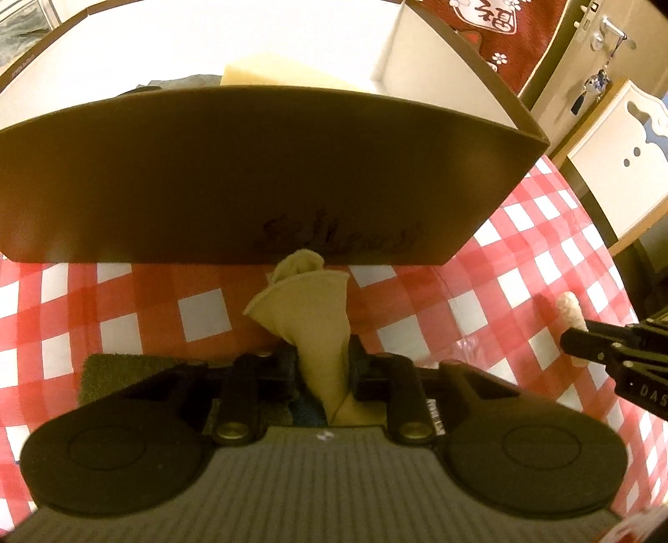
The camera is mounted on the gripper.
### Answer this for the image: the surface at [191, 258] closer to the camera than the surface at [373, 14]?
Yes

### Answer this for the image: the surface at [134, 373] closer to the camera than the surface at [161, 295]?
Yes

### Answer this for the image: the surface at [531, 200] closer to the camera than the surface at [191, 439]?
No

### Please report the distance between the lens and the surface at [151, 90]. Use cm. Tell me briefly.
That's 22.7 centimetres.

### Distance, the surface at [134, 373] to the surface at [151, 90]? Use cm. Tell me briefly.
Roughly 25.0 centimetres.

